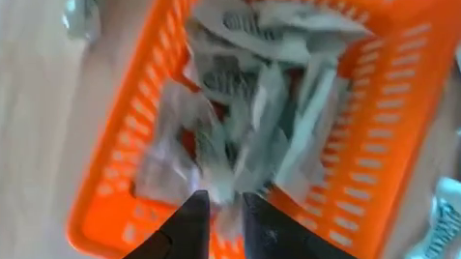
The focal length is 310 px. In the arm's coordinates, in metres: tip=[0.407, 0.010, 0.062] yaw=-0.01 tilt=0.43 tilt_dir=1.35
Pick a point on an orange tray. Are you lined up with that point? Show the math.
Orange tray: pixel (412, 8)
Spot straight below the gripper: (215, 201)
Gap right in the image ≈ 0.094 m
Gap up in the image ≈ 0.091 m
Image right, in the arm's axes = (cos(yaw), sin(yaw)) = (cos(-0.01), sin(-0.01)) = (1.000, -0.010)
Image up, in the arm's axes = (-sin(yaw), cos(yaw)) = (0.010, 1.000)
Move = gap right · image right + gap up · image up = 0.094 · (1.000, -0.010) + 0.091 · (0.010, 1.000) = (0.095, 0.090) m
Goal = tip + move = (0.407, 0.010) + (0.095, 0.090) = (0.502, 0.100) m
Distance to move = √(0.095² + 0.090²) = 0.131 m
Lined up (within 0.02 m)? 0.131 ≥ 0.02, so no
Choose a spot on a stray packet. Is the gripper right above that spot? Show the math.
Stray packet: pixel (222, 12)
Spot straight below the gripper: (215, 201)
Gap right in the image ≈ 0.004 m
Gap up in the image ≈ 0.090 m
Image right, in the arm's axes = (cos(yaw), sin(yaw)) = (cos(-0.01), sin(-0.01)) = (1.000, -0.010)
Image up, in the arm's axes = (-sin(yaw), cos(yaw)) = (0.010, 1.000)
Move = gap right · image right + gap up · image up = 0.004 · (1.000, -0.010) + 0.090 · (0.010, 1.000) = (0.005, 0.090) m
Goal = tip + move = (0.407, 0.010) + (0.005, 0.090) = (0.412, 0.100) m
Distance to move = √(0.005² + 0.090²) = 0.090 m
Lined up (within 0.02 m)? 0.090 ≥ 0.02, so no
